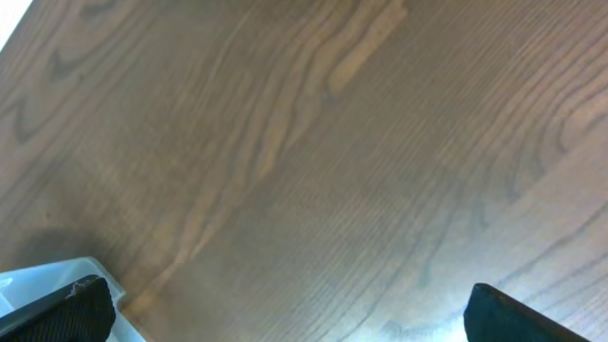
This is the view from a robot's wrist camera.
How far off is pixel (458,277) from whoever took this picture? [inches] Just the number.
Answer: 13.3
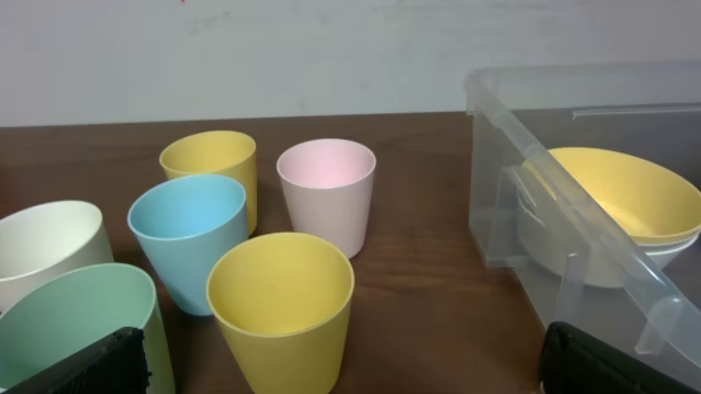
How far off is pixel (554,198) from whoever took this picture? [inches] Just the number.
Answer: 7.6
